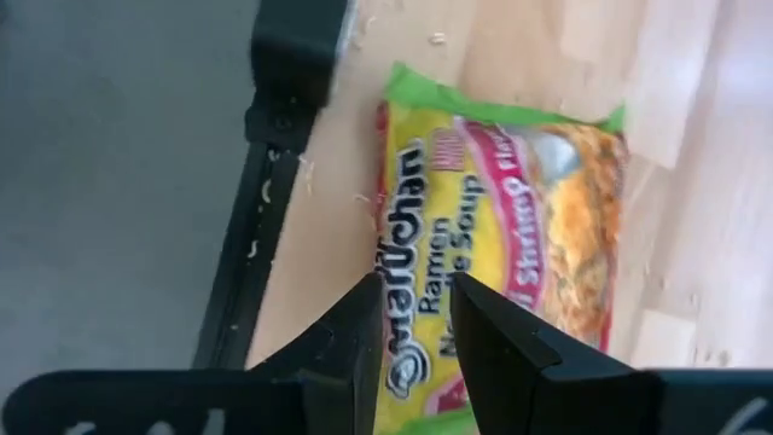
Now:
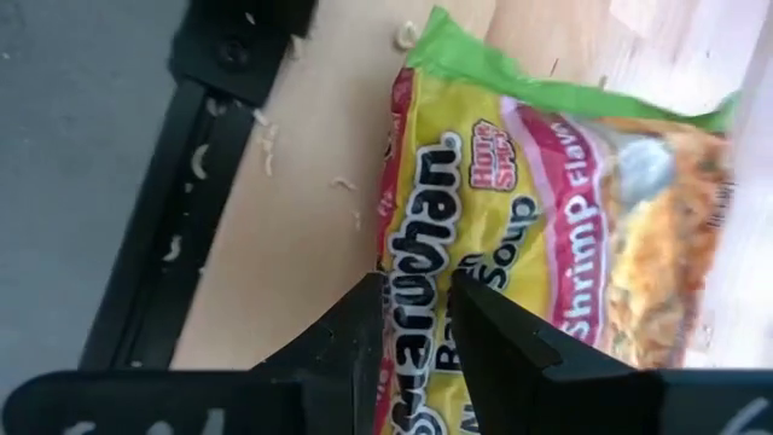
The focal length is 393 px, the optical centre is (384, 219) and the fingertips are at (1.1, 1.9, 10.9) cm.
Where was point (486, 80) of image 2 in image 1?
[441, 105]
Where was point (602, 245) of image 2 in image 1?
[536, 212]
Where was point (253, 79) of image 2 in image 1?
[295, 135]
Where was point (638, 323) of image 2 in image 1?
[574, 272]
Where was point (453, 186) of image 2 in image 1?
[422, 172]
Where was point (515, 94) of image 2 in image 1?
[462, 113]
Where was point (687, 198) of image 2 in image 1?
[593, 178]
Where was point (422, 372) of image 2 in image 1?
[406, 315]
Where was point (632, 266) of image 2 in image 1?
[563, 229]
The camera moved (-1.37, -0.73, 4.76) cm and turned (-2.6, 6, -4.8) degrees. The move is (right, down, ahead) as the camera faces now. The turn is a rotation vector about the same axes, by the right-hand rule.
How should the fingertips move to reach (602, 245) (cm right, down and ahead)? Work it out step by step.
Same point in image 1: (536, 212)
Lens distortion: small
Without the rotation = (536, 212) rotated by (2.6, -6, 4.8) degrees = (491, 205)
Shift in x = 491 − 602 = -111 px
Pixels from centre = 491 − 384 = 107 px
Depth = (focal length × move right − pixels from centre × move ahead) / shift = (393 × (-1.37) − 107 × 4.76) / (-111) = (-538.41 − 509.32) / (-111) = -1047.73 / (-111) = 9.4 cm
Right of the camera = (x − centre x) × depth / focal length = (602 − 384) × 9.4 / 393 = 5.2 cm
Down from the camera = (y − centre y) × depth / focal length = (245 − 219) × 9.4 / 393 = 0.6 cm
Offset = (right, down, depth) − fingertips = (5.2, 0.6, 9.4) − (1.1, 1.9, 10.9) = (4.1, -1.3, -1.5) cm
Is that point where the fingertips would close? maybe
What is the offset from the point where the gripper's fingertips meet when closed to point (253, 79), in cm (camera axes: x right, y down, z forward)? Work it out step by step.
Same point in image 1: (295, 135)
Lens distortion: small
Without the rotation = (295, 135) rotated by (2.6, -6, 4.8) degrees = (258, 104)
Shift in y = 104 − 79 = 25 px
Pixels from centre = 104 − 219 = -115 px
Depth = (focal length × move down − pixels from centre × move ahead) / shift = (393 × (-0.73) − (-115) × 4.76) / 25 = (-286.89 − (-547.4)) / 25 = 260.51 / 25 = 10.4 cm
Right of the camera = (x − centre x) × depth / focal length = (253 − 384) × 10.4 / 393 = -3.5 cm
Down from the camera = (y − centre y) × depth / focal length = (79 − 219) × 10.4 / 393 = -3.7 cm
Offset = (right, down, depth) − fingertips = (-3.5, -3.7, 10.4) − (1.1, 1.9, 10.9) = (-4.6, -5.6, -0.5) cm
Is that point where the fingertips would close? no
